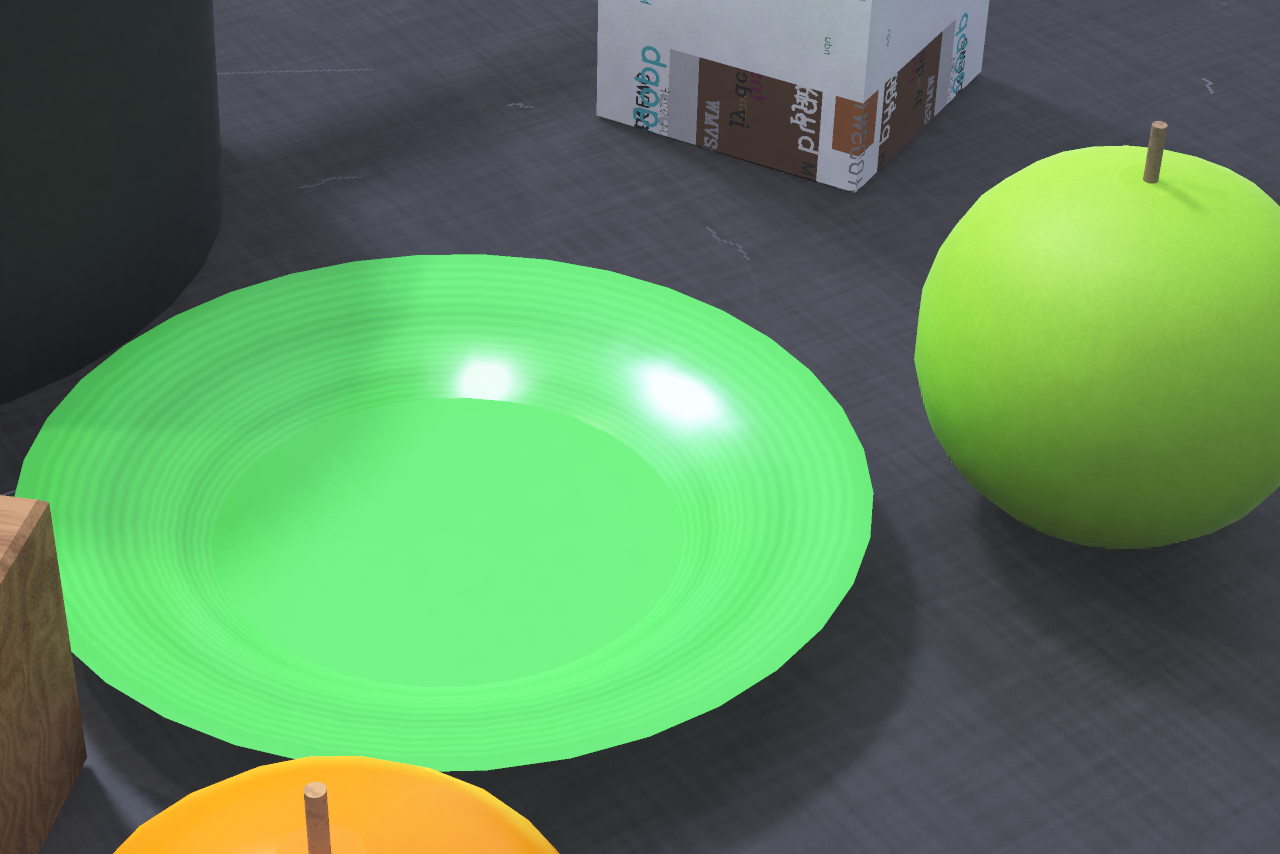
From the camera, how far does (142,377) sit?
1.424ft

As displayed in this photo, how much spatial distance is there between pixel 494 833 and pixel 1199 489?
15.9cm

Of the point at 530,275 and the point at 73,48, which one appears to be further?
the point at 530,275

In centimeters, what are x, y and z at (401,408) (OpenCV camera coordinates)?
(-4.4, -0.3, 44.6)

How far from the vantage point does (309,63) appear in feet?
1.855

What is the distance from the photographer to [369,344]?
0.452 metres

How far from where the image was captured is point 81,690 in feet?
1.270

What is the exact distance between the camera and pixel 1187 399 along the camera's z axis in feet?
1.254

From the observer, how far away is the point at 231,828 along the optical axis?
0.274 metres

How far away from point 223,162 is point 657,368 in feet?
0.433

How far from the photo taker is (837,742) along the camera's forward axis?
38.1cm

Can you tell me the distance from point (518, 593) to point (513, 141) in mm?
162

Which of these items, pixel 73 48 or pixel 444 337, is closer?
pixel 73 48

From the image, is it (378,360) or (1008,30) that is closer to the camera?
(378,360)

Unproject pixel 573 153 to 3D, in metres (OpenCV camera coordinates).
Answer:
(-0.015, -0.060, 0.533)

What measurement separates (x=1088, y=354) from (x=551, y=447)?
0.103m

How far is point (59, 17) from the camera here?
0.421 metres

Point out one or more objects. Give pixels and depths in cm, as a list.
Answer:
- plate [448, 511]: 42.1 cm
